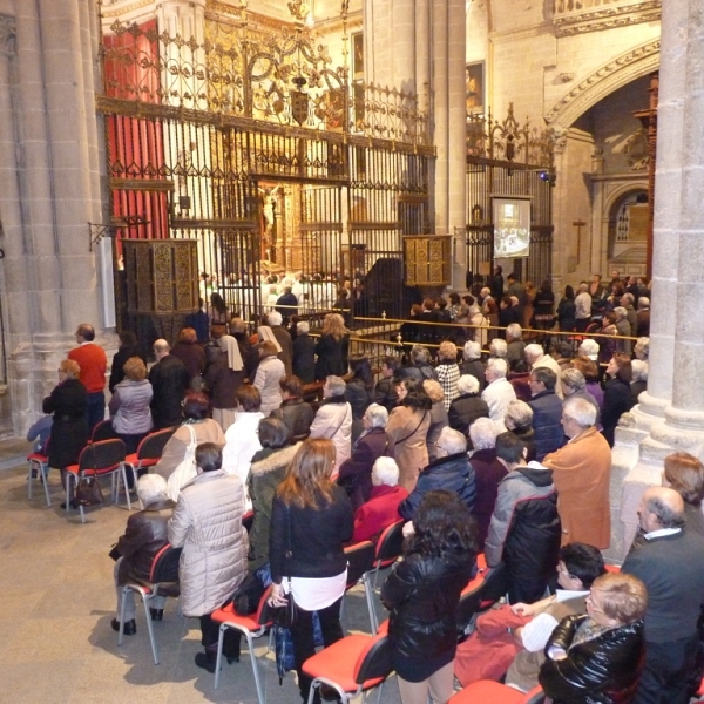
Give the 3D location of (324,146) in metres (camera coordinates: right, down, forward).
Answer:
(-0.48, -3.61, 13.55)

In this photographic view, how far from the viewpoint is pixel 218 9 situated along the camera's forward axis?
781 inches

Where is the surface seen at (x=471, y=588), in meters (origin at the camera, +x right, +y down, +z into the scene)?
(0.62, 1.23, 4.04)

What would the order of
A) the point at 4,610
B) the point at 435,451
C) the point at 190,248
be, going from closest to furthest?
the point at 4,610
the point at 435,451
the point at 190,248

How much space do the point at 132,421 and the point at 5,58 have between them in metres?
4.70

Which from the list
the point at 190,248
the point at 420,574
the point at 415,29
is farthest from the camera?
the point at 415,29

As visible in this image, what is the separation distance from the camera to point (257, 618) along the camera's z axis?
408cm

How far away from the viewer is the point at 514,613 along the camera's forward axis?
3.54 meters

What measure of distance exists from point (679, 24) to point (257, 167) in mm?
8077

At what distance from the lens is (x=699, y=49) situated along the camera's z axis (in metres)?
4.74

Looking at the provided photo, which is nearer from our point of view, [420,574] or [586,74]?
[420,574]

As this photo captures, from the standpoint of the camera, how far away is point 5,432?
30.5ft

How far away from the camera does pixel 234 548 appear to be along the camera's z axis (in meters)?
4.41

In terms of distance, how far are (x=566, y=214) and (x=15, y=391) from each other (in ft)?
50.3

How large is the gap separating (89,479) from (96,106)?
479 centimetres

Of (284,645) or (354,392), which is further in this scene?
(354,392)

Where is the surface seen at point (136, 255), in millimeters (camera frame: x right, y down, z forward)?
(-2663, -1197, 9570)

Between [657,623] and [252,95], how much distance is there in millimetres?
10367

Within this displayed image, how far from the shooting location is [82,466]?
21.8ft

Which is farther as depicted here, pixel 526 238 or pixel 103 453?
pixel 526 238

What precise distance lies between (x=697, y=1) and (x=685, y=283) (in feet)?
5.64

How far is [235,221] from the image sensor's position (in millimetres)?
11039

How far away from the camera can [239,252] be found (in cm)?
1142
